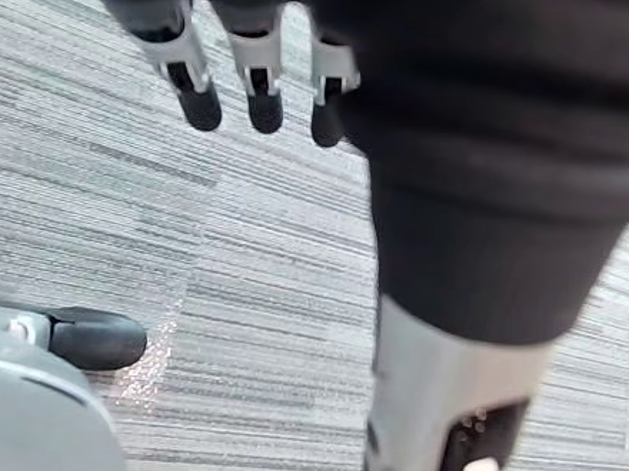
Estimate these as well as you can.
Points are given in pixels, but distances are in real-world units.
Prompt: Estimate the distance that separates pixel (300, 132) and pixel (513, 66).
Response: 61.0 centimeters

Prompt: From the camera's viewpoint, is pixel (212, 144) closer in than pixel (386, 36)? (Y/N)
Response: N.

Prompt: Estimate the camera's range to pixel (300, 132).
Response: The camera is 63.6 centimeters from pixel (300, 132).

Prompt: So how far away from us is pixel (513, 66) in this picture?
Response: The camera is 4.3 centimeters from pixel (513, 66).

